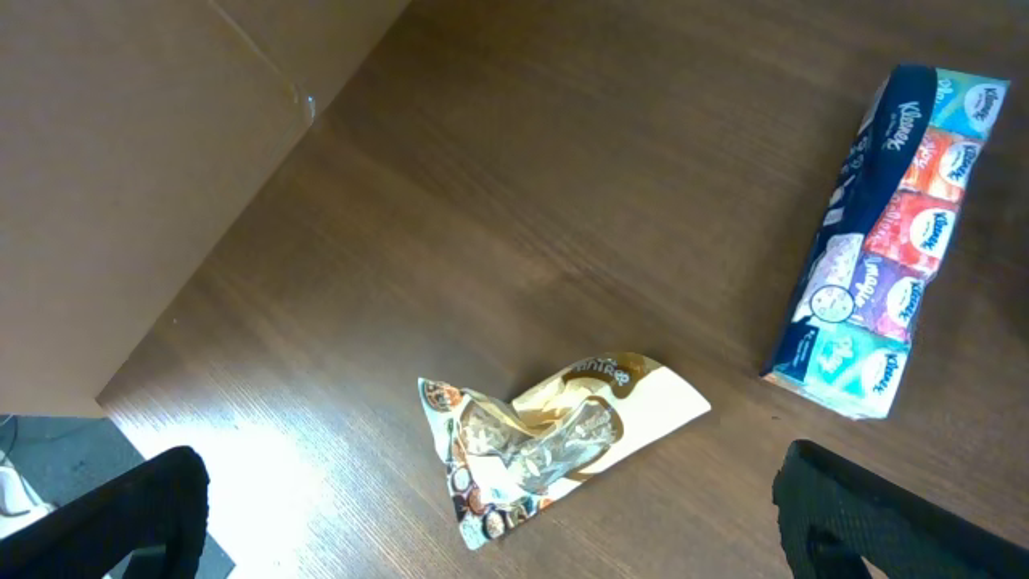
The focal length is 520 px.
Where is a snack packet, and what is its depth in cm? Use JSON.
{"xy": [523, 449], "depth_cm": 39.2}
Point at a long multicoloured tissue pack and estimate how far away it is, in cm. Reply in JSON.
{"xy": [838, 362], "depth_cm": 35.1}
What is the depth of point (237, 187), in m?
0.554
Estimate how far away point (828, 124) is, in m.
0.459
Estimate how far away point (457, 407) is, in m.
0.407
